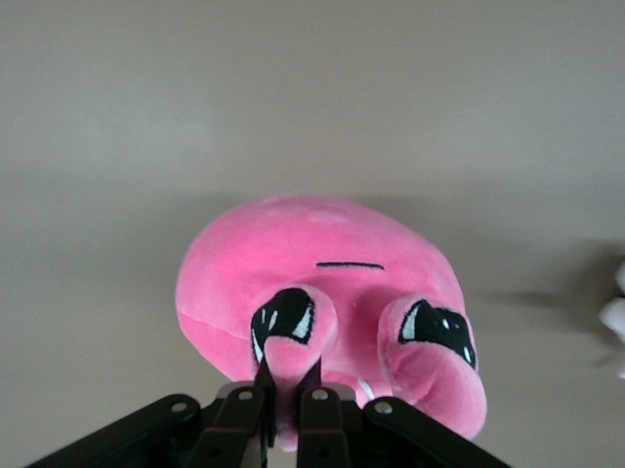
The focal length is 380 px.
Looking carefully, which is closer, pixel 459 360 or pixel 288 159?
pixel 459 360

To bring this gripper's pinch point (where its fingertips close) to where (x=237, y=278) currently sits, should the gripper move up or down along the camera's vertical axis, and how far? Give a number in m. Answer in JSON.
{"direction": "up", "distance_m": 0.042}

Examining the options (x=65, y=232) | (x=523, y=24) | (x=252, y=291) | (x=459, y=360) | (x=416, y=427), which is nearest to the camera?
(x=416, y=427)

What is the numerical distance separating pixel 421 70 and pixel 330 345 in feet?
1.135

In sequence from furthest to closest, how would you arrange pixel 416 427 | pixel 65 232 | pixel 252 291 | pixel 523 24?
pixel 65 232, pixel 523 24, pixel 252 291, pixel 416 427

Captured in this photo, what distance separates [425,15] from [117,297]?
469 mm

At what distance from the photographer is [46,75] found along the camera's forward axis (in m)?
0.399

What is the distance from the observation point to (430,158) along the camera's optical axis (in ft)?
1.371

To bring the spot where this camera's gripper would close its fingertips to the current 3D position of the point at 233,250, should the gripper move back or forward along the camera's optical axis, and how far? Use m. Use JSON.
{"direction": "forward", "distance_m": 0.027}

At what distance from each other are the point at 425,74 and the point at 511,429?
0.459m

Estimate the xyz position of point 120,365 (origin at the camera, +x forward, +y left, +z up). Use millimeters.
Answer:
(474, 246, -161)

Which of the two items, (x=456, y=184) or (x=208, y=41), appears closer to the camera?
(x=208, y=41)

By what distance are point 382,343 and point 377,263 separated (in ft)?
0.136

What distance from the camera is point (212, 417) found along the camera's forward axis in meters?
0.113

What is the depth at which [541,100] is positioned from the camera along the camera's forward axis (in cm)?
40.5

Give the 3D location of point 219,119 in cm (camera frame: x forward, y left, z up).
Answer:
(40.9, 10.4, 12.9)

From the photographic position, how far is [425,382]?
0.149 metres

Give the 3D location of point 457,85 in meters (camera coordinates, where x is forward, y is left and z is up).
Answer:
(0.401, -0.151, 0.163)

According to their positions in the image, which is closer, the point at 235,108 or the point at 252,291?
the point at 252,291

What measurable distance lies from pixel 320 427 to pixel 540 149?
1.406 ft

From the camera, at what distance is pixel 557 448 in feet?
1.639

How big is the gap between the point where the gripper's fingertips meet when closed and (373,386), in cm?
3.7

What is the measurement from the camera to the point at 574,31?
0.390 metres

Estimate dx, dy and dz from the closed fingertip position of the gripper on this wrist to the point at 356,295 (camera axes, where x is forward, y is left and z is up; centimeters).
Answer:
(1.5, -3.0, 3.5)

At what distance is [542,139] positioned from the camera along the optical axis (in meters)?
0.413

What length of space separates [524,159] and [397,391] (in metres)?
0.363

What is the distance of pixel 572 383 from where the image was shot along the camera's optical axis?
1.571 ft
